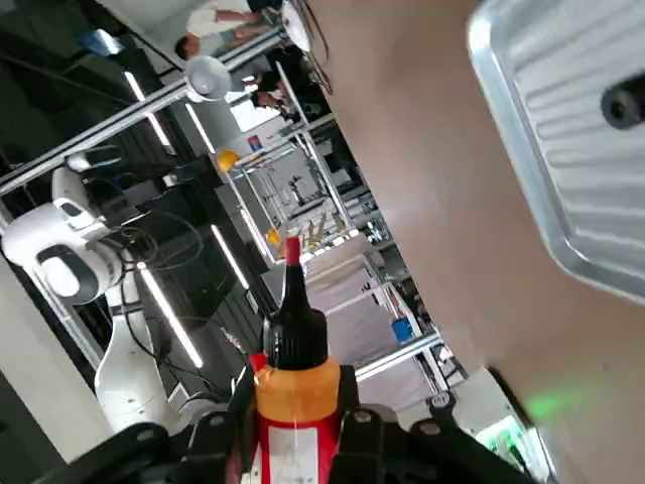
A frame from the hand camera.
Question: Answer this for the image: the spot at (558, 440) closer to the camera than the spot at (61, 413)?
Answer: Yes.

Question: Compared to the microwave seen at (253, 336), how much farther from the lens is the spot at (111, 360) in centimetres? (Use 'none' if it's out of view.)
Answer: none

Question: Of the two, the spot at (624, 199) and the tray, which one is farther back? (Use 'none' if it's out of view.)
Answer: The tray.

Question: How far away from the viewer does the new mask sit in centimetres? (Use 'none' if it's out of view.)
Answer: none

Question: The spot at (148, 353) and the spot at (432, 333): which is further from the camera?
Answer: The spot at (432, 333).

